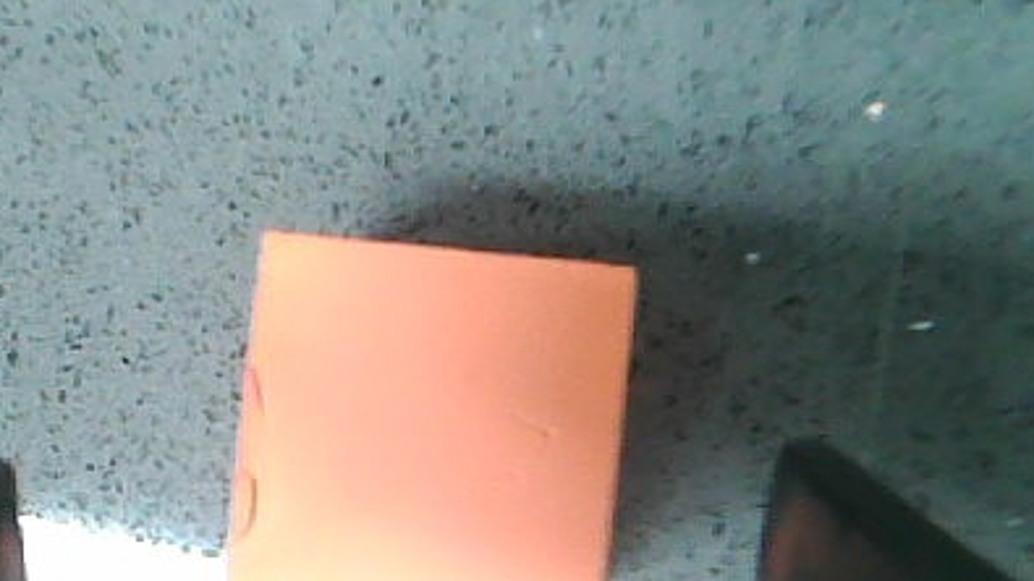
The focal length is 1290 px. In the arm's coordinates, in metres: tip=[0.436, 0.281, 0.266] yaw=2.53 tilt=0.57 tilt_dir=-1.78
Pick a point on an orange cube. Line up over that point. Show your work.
Orange cube: pixel (433, 391)
Spot straight below the gripper: (558, 489)
Gap right in the picture ≈ -0.019 m
Gap up in the picture ≈ 0.015 m
Picture right, in the arm's axes = (cos(yaw), sin(yaw)) = (cos(2.53), sin(2.53)) = (-0.819, 0.574)
Picture up, in the arm's axes = (-sin(yaw), cos(yaw)) = (-0.574, -0.819)
Move = gap right * picture right + gap up * picture up = -0.019 * (-0.819, 0.574) + 0.015 * (-0.574, -0.819) = (0.007, -0.023) m
New position = tip + move = (0.436, 0.281) + (0.007, -0.023) = (0.443, 0.258) m
Distance to move = sqrt(0.007^2 + (-0.023)^2) = 0.024 m
Lined up already (within 0.02 m)? 0.024 >= 0.02, so no
